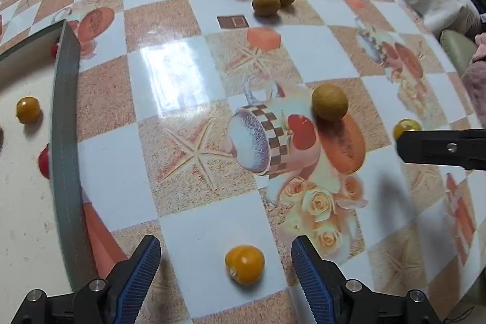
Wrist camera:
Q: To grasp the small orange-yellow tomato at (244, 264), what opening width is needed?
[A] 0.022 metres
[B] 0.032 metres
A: A
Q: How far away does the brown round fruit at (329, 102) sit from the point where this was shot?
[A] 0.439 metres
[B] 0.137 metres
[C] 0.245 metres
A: B
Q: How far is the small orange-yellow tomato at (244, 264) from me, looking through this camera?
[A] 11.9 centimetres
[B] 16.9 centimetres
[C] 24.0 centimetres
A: A
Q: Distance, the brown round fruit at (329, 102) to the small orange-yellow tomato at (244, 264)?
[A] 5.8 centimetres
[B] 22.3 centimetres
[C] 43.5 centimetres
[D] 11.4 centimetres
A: D
